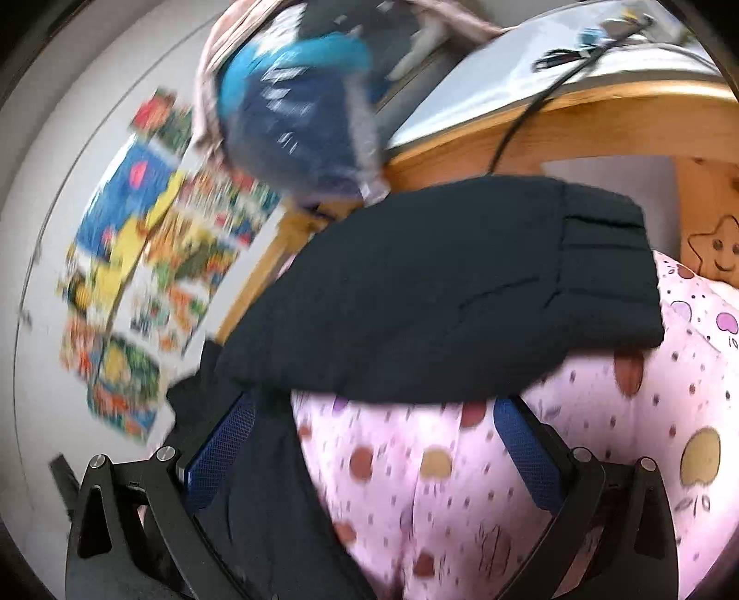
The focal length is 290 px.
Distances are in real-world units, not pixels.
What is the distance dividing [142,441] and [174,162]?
3.820ft

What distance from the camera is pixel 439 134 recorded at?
247 millimetres

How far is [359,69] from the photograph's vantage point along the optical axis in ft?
0.773

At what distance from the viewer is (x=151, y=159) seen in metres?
0.738

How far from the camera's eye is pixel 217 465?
0.069 meters

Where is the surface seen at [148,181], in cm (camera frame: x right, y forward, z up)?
(-85.6, 75.1, 49.8)

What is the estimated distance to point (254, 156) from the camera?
1.095ft

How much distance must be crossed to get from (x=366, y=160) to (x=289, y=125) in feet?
0.338

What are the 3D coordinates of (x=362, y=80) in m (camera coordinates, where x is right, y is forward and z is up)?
(-0.011, 0.242, 0.258)

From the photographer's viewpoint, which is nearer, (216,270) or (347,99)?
(347,99)

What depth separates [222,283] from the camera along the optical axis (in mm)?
944

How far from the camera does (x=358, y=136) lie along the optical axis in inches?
10.32

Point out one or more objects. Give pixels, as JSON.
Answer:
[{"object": "jacket", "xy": [268, 498]}, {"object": "black cable", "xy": [521, 119]}]

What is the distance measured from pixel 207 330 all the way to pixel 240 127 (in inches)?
33.01

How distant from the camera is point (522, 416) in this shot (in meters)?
0.084

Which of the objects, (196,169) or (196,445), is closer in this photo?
(196,445)

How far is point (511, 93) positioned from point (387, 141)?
15.2 centimetres

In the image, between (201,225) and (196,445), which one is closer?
(196,445)
